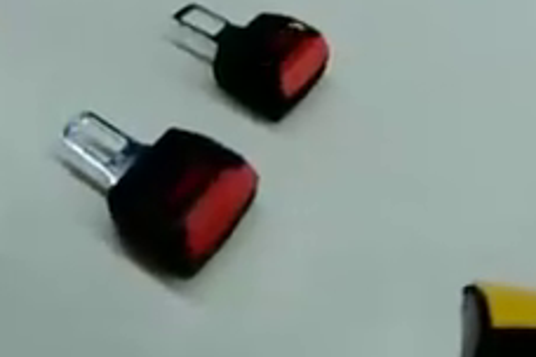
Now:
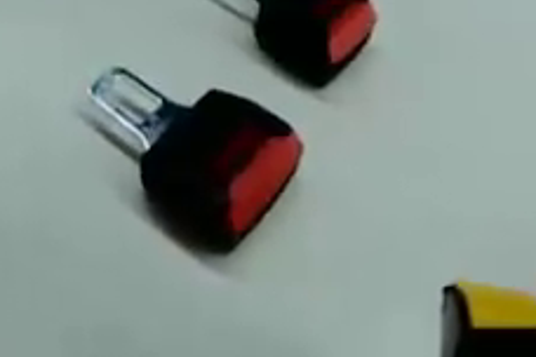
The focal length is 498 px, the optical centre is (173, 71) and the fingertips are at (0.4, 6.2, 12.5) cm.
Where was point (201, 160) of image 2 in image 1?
[158, 194]
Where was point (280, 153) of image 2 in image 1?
[235, 185]
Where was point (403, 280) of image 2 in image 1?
[371, 300]
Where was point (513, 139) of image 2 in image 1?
[475, 156]
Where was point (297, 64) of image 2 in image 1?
[253, 100]
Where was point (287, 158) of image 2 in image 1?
[243, 189]
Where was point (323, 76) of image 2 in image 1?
[278, 110]
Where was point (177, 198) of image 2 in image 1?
[141, 230]
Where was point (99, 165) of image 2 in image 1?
[71, 203]
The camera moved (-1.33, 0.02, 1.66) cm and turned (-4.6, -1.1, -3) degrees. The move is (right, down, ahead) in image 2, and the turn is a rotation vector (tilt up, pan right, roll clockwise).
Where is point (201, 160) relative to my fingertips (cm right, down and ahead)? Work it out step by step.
Match in image 1: (158, 194)
Lens distortion: small
Without the rotation = (158, 194) rotated by (4.6, 1.1, 3) degrees = (162, 152)
Parallax in x = 162 − 201 = -39 px
Pixels from centre = 162 − 173 = -11 px
Depth = (focal length × move right − pixels from centre × move ahead) / parallax = (498 × (-1.33) − (-11) × 1.66) / (-39) = (-662.34 − (-18.26)) / (-39) = -644.08 / (-39) = 16.5 cm
Right of the camera = (x − centre x) × depth / focal length = (201 − 173) × 16.5 / 498 = 0.9 cm
Down from the camera = (y − centre y) × depth / focal length = (160 − 71) × 16.5 / 498 = 2.9 cm
Offset = (right, down, depth) − fingertips = (0.9, 2.9, 16.5) − (0.4, 6.2, 12.5) = (0.5, -3.3, 4.0) cm
Between the fingers? no
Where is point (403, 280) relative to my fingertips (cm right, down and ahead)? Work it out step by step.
Match in image 1: (371, 300)
Lens distortion: too large to triangulate
Estimated depth ≈ 16.5 cm
Right of the camera ≈ 8.8 cm
Down from the camera ≈ 8.1 cm
Offset = (right, down, depth) − fingertips = (8.8, 8.1, 16.5) − (0.4, 6.2, 12.5) = (8.4, 1.9, 4.0) cm
Between the fingers? no
